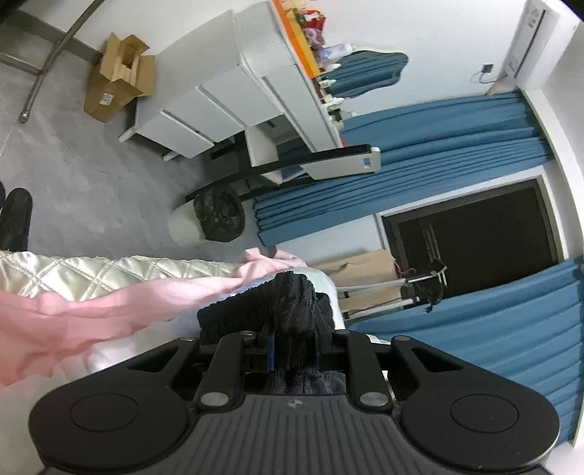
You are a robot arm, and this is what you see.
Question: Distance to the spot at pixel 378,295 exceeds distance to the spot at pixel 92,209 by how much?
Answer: 0.89 metres

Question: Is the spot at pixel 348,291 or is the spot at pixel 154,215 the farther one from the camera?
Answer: The spot at pixel 348,291

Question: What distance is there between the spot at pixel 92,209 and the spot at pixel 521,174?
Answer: 2.68 metres

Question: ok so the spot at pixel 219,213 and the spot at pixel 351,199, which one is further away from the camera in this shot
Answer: The spot at pixel 351,199

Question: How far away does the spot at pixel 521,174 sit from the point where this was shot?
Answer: 1.54 metres

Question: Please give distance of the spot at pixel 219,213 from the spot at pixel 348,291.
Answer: 1.05 metres

